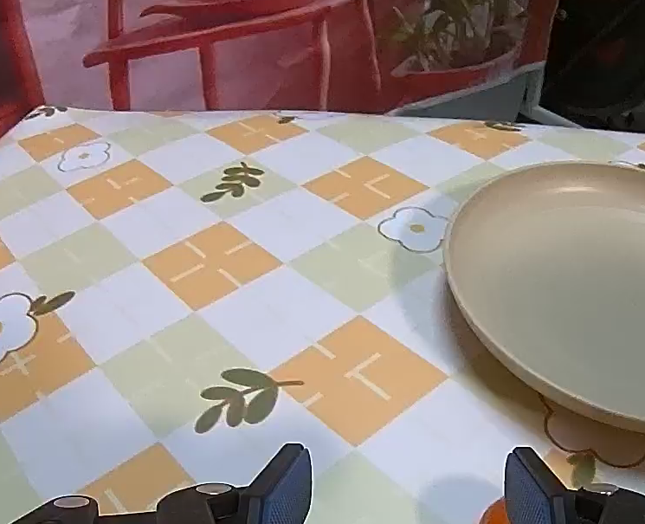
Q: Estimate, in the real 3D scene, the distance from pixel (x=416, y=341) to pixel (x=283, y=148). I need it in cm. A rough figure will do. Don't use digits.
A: Twenty centimetres.
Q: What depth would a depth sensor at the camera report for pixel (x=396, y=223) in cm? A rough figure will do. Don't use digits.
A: Thirty-six centimetres.
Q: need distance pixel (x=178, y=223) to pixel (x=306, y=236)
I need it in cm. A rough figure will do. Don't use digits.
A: Eight centimetres.
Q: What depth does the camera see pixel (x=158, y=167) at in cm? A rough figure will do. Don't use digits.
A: Forty-three centimetres.
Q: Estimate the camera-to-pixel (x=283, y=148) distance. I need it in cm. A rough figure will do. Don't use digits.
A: Forty-four centimetres.
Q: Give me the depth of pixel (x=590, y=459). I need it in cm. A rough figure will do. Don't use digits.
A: Twenty-three centimetres.
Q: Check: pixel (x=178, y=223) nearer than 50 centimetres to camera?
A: Yes.
